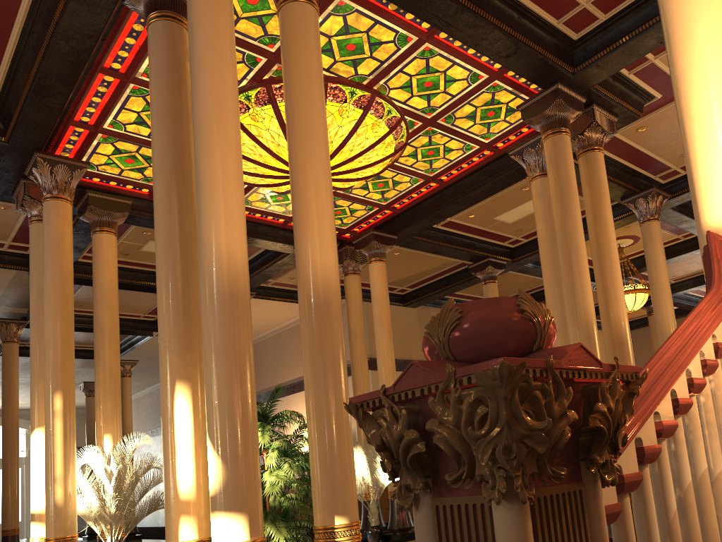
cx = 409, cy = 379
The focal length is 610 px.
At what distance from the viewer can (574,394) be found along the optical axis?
124cm

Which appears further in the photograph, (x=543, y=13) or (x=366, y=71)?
(x=366, y=71)

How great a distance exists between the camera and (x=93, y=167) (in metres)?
9.08

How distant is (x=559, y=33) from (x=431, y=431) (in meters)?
7.59

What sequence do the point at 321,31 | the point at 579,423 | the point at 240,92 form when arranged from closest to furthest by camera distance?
1. the point at 579,423
2. the point at 321,31
3. the point at 240,92

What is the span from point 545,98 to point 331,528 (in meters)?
6.18

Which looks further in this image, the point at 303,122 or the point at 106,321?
the point at 106,321

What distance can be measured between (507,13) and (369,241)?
5572 mm

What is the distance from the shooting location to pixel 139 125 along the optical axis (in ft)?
26.9

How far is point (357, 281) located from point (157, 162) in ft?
24.6

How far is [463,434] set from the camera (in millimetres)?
1115

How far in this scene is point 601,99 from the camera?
8.23 metres

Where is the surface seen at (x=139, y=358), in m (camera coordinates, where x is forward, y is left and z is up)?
(22.33, 9.82, 0.78)

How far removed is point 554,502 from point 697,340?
1.17 metres

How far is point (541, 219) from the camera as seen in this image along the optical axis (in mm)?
9026

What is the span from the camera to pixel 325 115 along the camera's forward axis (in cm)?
524

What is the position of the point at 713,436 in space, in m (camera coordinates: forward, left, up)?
(2.08, -1.03, -0.19)

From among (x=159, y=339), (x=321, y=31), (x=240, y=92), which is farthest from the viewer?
(x=240, y=92)

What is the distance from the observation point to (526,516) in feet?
3.68

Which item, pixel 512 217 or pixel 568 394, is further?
pixel 512 217

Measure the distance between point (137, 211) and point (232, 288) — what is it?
6985 millimetres

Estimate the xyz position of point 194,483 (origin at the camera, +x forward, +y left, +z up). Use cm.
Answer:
(476, 166, -80)

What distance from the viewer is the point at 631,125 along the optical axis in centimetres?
955
